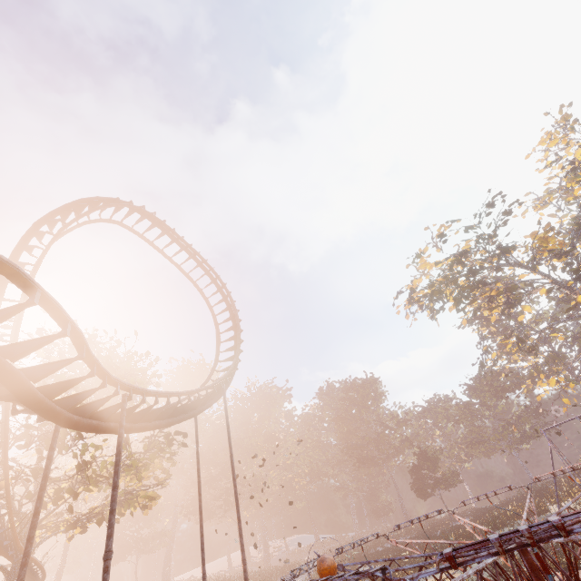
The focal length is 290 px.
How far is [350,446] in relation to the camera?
54.6 meters

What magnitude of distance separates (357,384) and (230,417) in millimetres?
29430

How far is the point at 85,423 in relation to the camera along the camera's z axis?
842 centimetres

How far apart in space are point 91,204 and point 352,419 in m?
60.2

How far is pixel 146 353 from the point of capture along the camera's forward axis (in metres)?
23.6

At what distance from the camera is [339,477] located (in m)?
75.6

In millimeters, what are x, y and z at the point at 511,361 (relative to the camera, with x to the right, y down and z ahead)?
(36787, 11859, 48344)

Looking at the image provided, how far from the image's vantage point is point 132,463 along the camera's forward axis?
19.1 metres

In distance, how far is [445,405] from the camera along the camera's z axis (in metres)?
63.2

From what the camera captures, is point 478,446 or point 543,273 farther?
point 478,446

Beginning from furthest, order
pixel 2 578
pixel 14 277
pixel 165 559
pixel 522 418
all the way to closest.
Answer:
1. pixel 2 578
2. pixel 165 559
3. pixel 522 418
4. pixel 14 277

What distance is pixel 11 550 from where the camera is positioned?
15125 mm

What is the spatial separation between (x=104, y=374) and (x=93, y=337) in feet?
47.6

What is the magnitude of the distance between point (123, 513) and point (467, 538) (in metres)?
27.4

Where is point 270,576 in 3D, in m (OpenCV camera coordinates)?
(-2.97, 41.49, 42.22)

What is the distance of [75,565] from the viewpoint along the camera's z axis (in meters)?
55.8

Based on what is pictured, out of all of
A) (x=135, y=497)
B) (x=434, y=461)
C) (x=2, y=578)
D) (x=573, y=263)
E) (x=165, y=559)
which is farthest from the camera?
(x=2, y=578)

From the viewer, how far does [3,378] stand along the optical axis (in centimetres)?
573

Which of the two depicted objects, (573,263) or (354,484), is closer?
(573,263)

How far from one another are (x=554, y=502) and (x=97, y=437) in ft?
194

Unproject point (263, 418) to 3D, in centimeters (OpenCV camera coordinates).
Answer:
(-604, 2879, 6556)

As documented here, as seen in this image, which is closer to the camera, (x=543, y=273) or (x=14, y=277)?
(x=14, y=277)

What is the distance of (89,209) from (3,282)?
19.5ft
